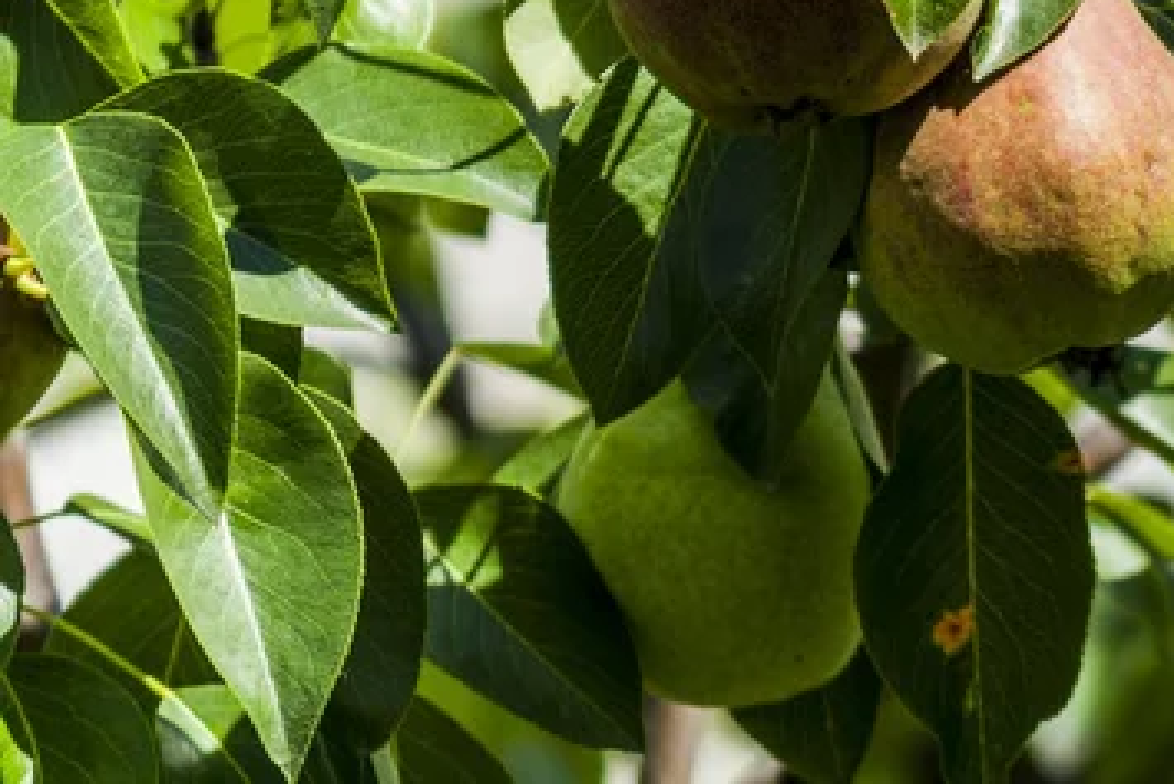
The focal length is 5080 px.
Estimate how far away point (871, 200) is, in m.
0.930
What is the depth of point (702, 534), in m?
1.042
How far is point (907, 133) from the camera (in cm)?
92.2
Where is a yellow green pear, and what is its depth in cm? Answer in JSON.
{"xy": [722, 550], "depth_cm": 104.0}
